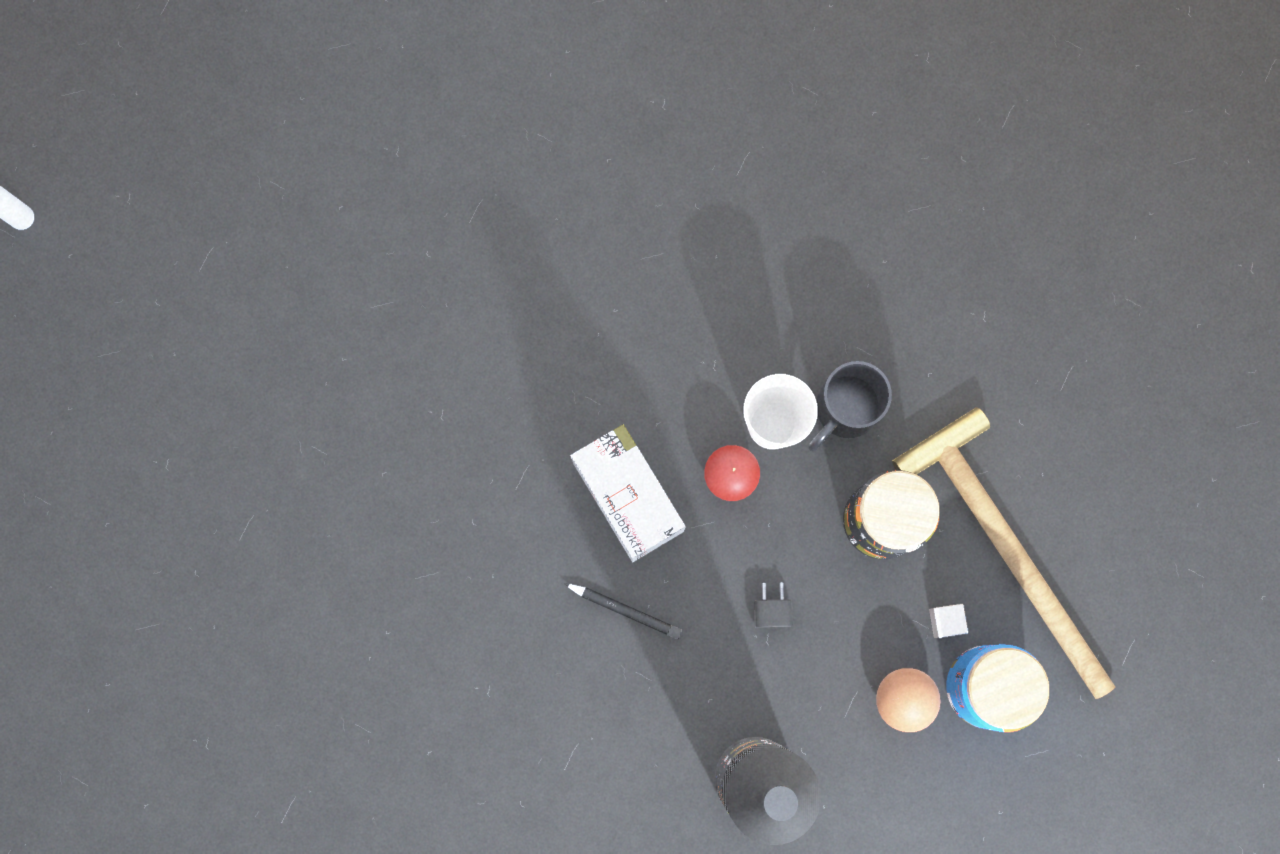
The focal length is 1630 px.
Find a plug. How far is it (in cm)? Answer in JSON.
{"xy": [773, 610], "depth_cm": 174.4}
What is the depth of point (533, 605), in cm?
177.0
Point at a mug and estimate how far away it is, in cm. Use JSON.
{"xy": [851, 401], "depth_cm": 179.9}
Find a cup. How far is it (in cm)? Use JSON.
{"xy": [780, 411], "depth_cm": 179.7}
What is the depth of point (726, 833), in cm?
173.6
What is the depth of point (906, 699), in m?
1.691
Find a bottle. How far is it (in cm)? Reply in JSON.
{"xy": [767, 790], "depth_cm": 145.0}
